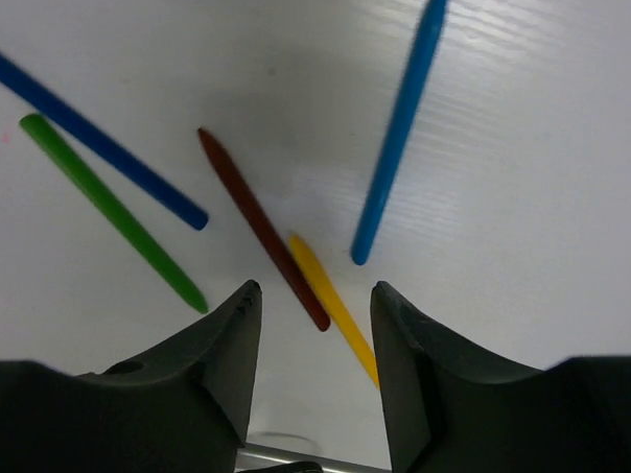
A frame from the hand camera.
Splitting the picture with one vertical line so the green pen at (33,123) and the lighter blue pen at (427,34) land on different sides, which side gets the green pen at (33,123): left or right?
left
Would nudging the camera rightward bring the lighter blue pen at (427,34) closer to the middle of the view?
yes
Sweeping your eyes across the image from left to right, which do you reach first, the green pen at (33,123) or the yellow pen at (305,257)?
the green pen
Suppose the wrist-camera picture is spun 180 degrees. Of the yellow pen at (305,257) or the dark blue pen at (63,121), which ends up closer to the image's top?
the yellow pen
If you stood beside the camera facing the same way as the lens, which side is the dark blue pen at (63,121) on, left or right?
left
Suppose a light puff of air blows the yellow pen at (305,257) slightly toward the camera's left. Do the yellow pen at (305,257) and the dark blue pen at (63,121) end up further apart or closer together?
closer together
